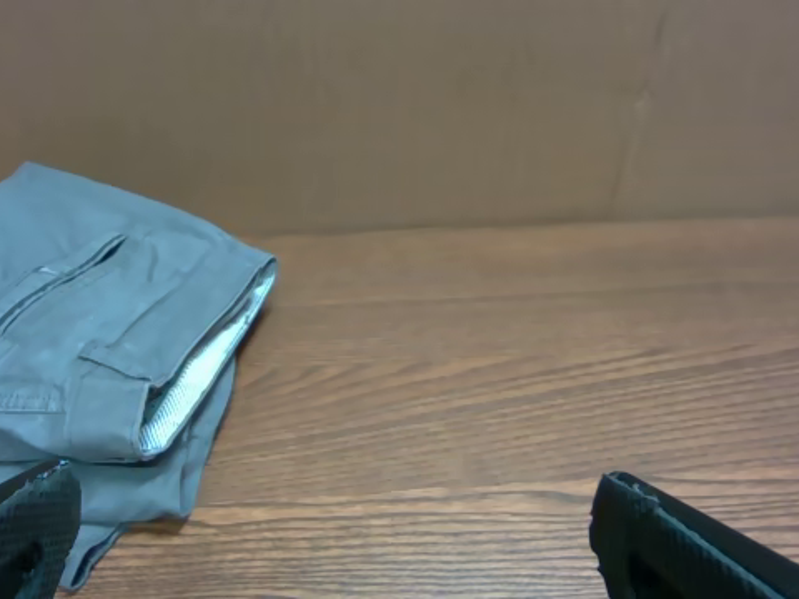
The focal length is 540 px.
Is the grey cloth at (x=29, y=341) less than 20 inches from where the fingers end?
yes
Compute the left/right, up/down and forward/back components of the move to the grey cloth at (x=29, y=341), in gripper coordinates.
6.9 inches to the left, 3.2 inches down, 7.5 inches forward
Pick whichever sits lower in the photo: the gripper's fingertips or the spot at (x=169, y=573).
the spot at (x=169, y=573)
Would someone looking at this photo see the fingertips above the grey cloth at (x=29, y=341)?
no
